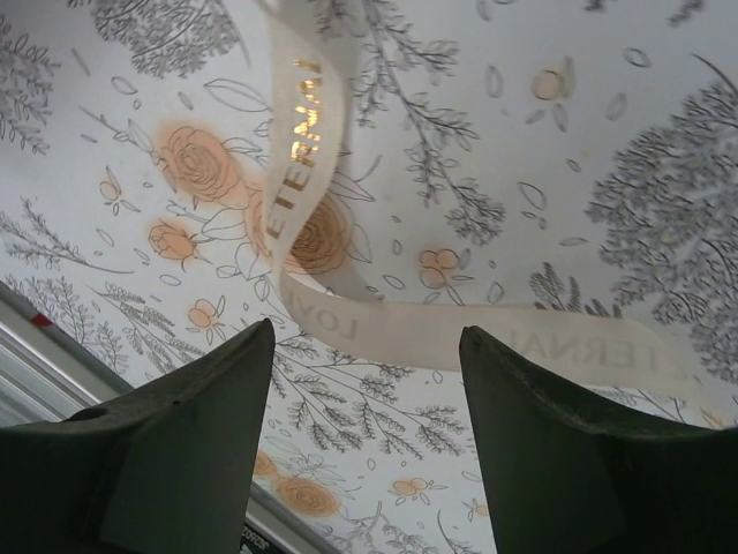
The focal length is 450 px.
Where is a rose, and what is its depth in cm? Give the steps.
Location: (306, 496)
Endpoints: (277, 485), (337, 509)
Size in the image = √((337 - 277)² + (509 - 485)²) = 65 px
Physical size ≈ 3.8 cm
Depth = focal length · physical size / size in the image = 450 · 3.8 / 65 = 26.3 cm
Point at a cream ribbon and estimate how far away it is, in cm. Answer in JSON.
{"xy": [416, 335], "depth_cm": 17.9}
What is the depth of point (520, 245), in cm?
15.0
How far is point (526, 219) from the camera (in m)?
0.14
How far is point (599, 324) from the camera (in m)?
0.16
